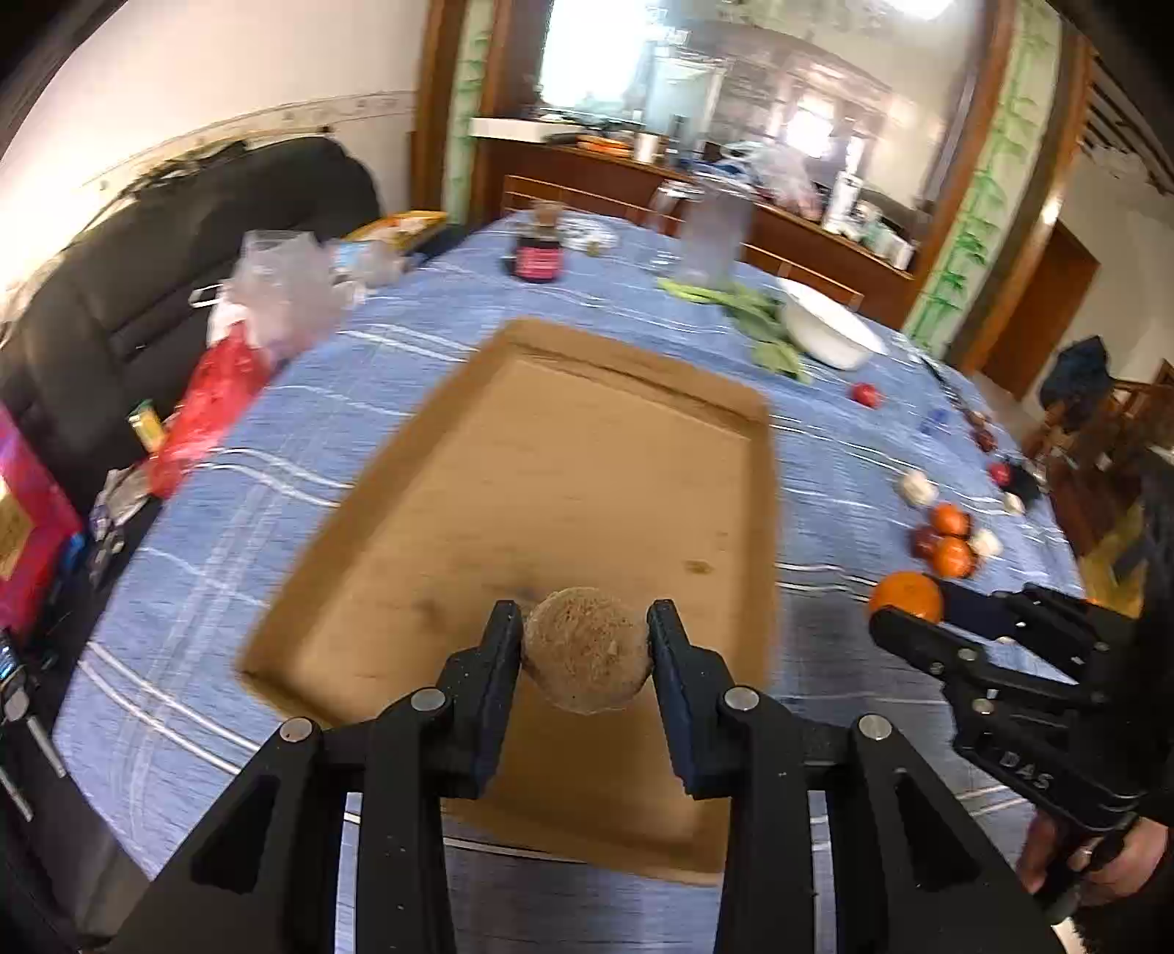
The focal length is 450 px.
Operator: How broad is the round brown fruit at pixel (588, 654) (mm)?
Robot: 30 millimetres
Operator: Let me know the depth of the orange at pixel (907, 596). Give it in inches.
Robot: 5.8 inches
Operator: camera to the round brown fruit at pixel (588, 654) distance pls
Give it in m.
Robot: 0.097 metres
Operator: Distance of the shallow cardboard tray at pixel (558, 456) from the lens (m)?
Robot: 0.279 metres
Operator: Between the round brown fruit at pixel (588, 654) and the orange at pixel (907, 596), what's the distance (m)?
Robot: 0.142 metres
